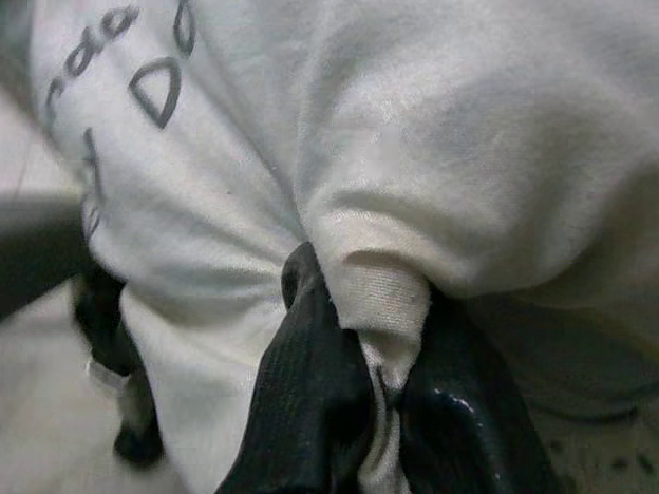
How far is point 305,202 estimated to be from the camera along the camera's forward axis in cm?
7.4

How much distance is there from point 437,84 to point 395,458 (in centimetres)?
5.4

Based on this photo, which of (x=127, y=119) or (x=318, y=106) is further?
(x=127, y=119)

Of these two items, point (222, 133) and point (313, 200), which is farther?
point (222, 133)

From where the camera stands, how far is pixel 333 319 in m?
0.064

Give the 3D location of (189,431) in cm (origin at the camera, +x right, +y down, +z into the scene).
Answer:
(-4.0, 5.2, 12.2)

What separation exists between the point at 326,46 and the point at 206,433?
102 millimetres

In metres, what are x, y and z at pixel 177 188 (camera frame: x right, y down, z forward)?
(-0.040, -0.015, 0.112)

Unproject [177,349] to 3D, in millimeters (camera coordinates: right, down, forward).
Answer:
(-44, 30, 126)

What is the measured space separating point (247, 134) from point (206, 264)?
3.5 centimetres

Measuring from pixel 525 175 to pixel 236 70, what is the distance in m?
0.066

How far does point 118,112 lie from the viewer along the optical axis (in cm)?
12.3

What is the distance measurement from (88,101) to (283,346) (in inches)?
4.30

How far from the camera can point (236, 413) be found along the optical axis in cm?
10.9

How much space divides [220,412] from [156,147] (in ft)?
0.239

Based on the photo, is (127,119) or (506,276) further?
(127,119)

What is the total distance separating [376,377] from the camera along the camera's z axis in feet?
0.203

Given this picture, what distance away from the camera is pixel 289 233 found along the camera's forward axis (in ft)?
0.354

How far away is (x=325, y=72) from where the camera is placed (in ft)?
0.219

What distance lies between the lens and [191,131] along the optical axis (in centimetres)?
11.3

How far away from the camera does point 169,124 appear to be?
0.116 m
